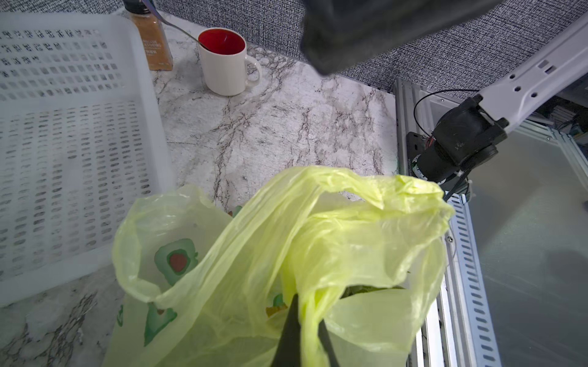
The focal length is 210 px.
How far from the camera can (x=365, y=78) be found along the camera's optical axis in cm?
59.8

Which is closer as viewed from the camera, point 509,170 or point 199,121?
point 199,121

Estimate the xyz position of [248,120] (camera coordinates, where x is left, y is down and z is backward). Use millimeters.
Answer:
(98, -118, -391)

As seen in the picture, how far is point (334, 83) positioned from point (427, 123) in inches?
9.75

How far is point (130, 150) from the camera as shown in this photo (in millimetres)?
307

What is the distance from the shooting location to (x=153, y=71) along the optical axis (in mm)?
397

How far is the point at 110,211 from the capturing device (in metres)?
0.262

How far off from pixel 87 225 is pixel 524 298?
651 mm

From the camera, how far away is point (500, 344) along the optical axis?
11.67 inches

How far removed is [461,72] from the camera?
543 mm

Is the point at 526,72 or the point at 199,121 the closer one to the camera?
the point at 526,72

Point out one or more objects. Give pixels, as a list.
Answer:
- bag (318,239)

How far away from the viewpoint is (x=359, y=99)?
50.0 centimetres

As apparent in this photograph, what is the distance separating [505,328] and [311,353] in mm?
422

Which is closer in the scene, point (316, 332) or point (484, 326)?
point (316, 332)

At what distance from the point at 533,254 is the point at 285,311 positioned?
1.761 ft

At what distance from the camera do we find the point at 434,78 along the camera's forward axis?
56.6 centimetres

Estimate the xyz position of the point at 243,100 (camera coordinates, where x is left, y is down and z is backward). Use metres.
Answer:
(0.113, -0.163, -0.413)
